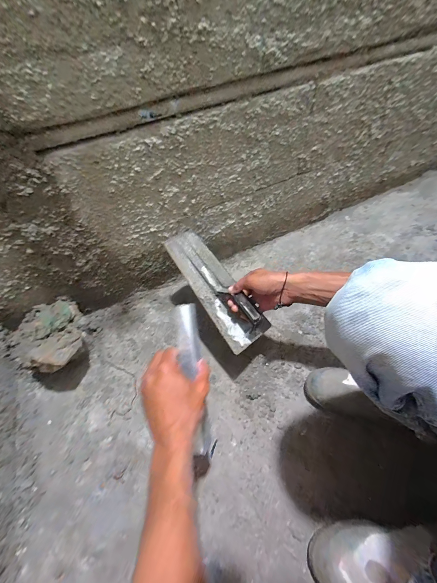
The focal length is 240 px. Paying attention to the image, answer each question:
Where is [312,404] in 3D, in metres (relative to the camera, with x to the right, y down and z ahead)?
(0.212, 0.254, 0.550)

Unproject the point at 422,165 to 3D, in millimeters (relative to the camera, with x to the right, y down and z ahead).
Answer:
(710, -438, 849)

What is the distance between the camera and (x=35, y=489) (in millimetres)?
488

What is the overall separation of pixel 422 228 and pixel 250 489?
894 mm

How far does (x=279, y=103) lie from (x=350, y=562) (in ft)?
2.66

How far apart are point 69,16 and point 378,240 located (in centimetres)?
86.1

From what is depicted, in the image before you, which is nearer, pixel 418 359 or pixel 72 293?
pixel 418 359

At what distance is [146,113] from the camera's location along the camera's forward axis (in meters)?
0.41

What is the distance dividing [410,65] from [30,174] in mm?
797

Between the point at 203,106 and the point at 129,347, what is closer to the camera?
the point at 203,106

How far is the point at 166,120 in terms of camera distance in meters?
0.43

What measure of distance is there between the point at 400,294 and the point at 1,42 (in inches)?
19.85

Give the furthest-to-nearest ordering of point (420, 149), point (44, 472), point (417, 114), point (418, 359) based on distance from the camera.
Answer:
point (420, 149), point (417, 114), point (44, 472), point (418, 359)

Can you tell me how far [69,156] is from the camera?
0.40 m

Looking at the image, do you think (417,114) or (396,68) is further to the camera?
(417,114)

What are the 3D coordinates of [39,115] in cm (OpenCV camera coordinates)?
(-25.9, -25.3, 35.2)

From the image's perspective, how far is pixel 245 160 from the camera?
550 mm

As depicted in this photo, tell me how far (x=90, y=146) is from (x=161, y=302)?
1.349 feet

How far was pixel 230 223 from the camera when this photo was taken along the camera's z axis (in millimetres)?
671

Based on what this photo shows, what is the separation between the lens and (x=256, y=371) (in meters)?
0.59

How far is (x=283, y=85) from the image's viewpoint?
464 millimetres

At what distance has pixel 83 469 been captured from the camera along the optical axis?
51.4 cm

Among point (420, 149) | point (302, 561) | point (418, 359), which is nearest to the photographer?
point (418, 359)
